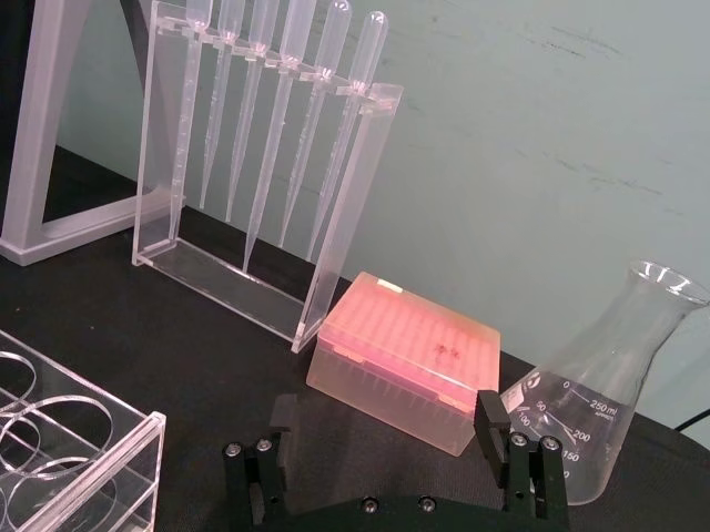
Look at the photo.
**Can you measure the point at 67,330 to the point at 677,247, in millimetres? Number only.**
712

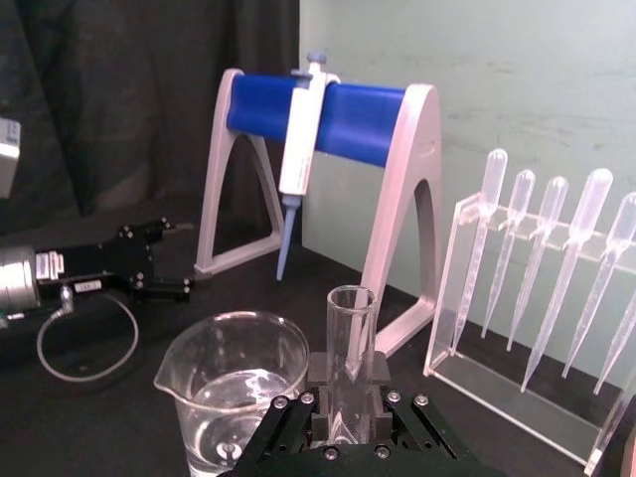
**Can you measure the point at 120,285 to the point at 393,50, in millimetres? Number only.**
657

